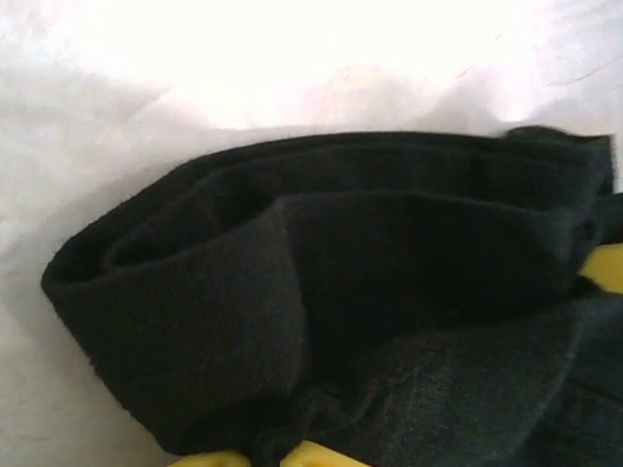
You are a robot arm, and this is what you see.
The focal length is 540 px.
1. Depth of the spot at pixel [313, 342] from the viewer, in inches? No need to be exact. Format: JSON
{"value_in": 5}
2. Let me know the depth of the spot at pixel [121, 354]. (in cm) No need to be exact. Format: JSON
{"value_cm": 8}
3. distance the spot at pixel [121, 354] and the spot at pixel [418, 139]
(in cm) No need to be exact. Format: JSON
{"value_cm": 9}
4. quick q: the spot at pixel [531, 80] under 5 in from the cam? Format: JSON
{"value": false}
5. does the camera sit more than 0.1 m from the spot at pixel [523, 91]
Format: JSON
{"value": true}
